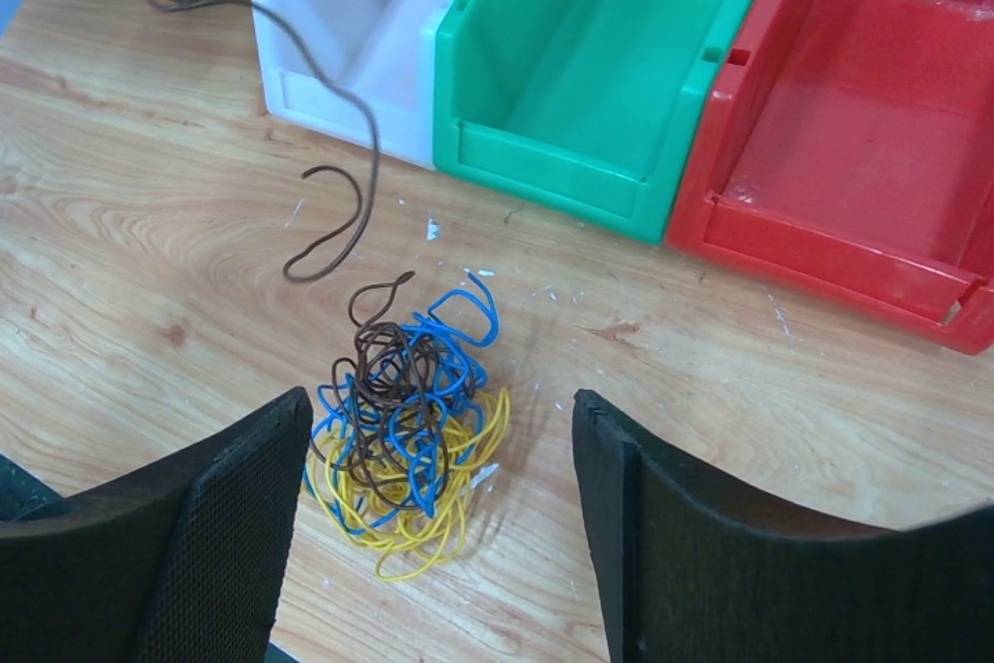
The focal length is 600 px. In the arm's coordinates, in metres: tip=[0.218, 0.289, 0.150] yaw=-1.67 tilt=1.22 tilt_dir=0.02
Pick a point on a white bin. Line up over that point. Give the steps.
White bin: at (367, 37)
Spot straight below the gripper: (546, 464)
Error right in the image ≈ -0.102 m
Error up in the image ≈ 0.270 m
Image right, in the arm's axes = (cos(yaw), sin(yaw)) = (cos(-1.67), sin(-1.67)) = (-0.099, -0.995)
Image up, in the arm's axes = (-sin(yaw), cos(yaw)) = (0.995, -0.099)
Move = error right × image right + error up × image up = -0.102 × (-0.099, -0.995) + 0.270 × (0.995, -0.099) = (0.279, 0.075) m
New position = tip + move = (0.218, 0.289) + (0.279, 0.075) = (0.497, 0.364) m
Distance to move = √(0.279² + 0.075²) = 0.289 m
Lined up already (within 0.02 m)? 0.289 ≥ 0.02, so no
